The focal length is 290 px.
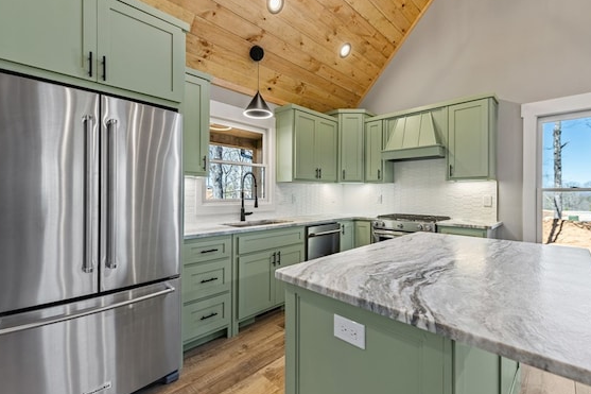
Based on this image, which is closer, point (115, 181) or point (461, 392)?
point (461, 392)

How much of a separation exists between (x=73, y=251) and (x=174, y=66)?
4.33 ft

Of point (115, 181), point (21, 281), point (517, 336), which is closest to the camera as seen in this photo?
point (517, 336)

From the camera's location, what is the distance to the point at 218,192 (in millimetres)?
3372

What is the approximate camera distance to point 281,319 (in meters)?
3.08

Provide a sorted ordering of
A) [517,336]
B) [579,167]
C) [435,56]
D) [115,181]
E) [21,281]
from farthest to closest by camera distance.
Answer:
[435,56] → [579,167] → [115,181] → [21,281] → [517,336]

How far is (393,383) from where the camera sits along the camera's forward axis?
914 mm

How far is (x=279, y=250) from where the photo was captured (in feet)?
10.2

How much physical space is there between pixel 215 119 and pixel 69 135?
1.85 m

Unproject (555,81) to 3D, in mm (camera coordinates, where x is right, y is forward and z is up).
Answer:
(2758, 3061, 1229)

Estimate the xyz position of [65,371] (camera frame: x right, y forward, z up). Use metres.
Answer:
(-1.21, 1.58, -0.91)

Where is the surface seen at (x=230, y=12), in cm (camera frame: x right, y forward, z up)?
(-60, 272, 172)

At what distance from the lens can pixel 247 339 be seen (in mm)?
2668

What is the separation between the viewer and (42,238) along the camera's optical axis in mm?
1503

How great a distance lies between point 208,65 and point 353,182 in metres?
2.43

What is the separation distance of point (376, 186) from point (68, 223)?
12.6 feet

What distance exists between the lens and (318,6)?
3.08 meters

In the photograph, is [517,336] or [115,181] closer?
[517,336]

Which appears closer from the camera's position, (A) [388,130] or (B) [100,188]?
(B) [100,188]

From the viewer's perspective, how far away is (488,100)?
126 inches

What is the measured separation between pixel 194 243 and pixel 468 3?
4248 millimetres

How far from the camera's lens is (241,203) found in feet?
11.7

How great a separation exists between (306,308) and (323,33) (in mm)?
3210
